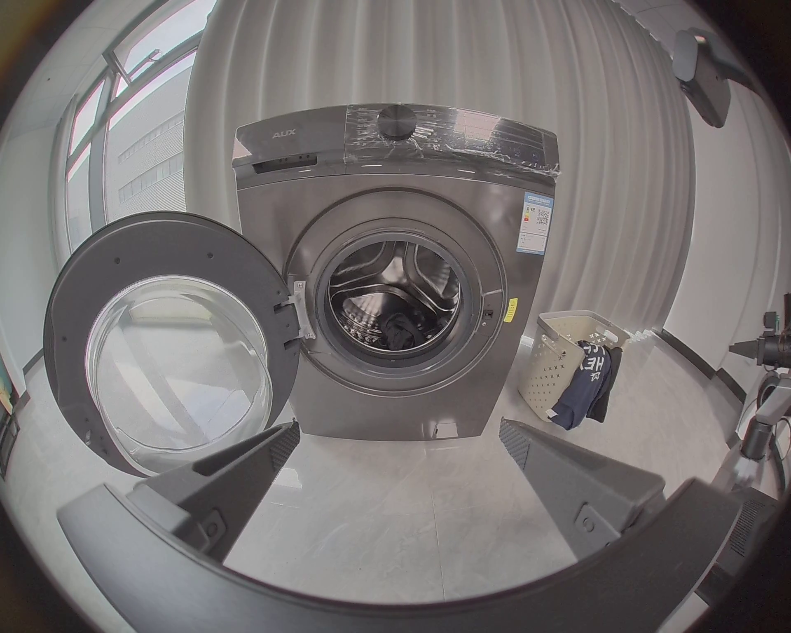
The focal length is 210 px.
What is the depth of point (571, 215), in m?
0.80
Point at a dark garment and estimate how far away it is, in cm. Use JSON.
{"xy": [569, 412], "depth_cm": 50.5}
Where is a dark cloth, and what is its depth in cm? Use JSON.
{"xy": [399, 333], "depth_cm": 58.9}
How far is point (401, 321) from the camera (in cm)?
59.1
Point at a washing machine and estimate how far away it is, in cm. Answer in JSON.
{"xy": [369, 297], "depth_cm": 70.2}
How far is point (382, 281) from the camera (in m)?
0.69
